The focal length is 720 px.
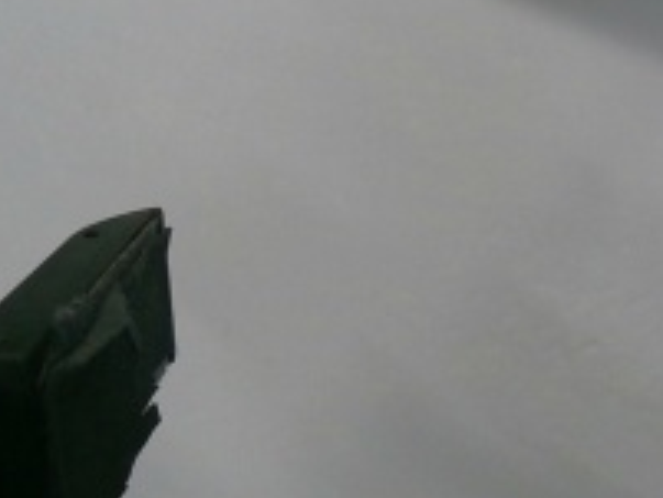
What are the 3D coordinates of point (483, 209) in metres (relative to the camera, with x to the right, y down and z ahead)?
(0.040, -0.010, 0.185)

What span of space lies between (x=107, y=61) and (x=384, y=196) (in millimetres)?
97

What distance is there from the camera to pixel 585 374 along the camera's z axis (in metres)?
0.165

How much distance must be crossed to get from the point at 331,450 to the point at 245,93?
0.103m

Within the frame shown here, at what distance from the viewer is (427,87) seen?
0.661ft

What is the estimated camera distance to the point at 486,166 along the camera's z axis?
0.189 metres

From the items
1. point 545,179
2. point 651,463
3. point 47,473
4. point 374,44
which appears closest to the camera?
point 47,473

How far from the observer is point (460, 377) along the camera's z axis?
16.8 cm

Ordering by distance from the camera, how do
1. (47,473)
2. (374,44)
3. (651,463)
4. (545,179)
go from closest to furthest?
(47,473)
(651,463)
(545,179)
(374,44)

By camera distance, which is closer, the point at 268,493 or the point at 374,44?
the point at 268,493

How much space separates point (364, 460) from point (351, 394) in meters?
0.015

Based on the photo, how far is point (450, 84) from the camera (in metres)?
0.201

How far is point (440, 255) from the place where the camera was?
181 millimetres

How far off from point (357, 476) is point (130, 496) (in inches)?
2.03

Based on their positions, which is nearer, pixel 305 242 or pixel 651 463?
pixel 651 463

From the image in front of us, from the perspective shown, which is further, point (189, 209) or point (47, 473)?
point (189, 209)

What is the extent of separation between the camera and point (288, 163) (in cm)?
19.7

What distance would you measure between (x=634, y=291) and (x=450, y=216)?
4.9 centimetres

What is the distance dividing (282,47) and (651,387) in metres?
0.137

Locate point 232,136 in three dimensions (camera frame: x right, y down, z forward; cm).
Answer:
(-2.8, -3.2, 20.3)

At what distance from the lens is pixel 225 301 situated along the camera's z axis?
0.600ft

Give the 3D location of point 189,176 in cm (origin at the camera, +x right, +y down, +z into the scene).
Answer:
(-3.9, -2.0, 19.9)

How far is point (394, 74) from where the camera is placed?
0.205 metres
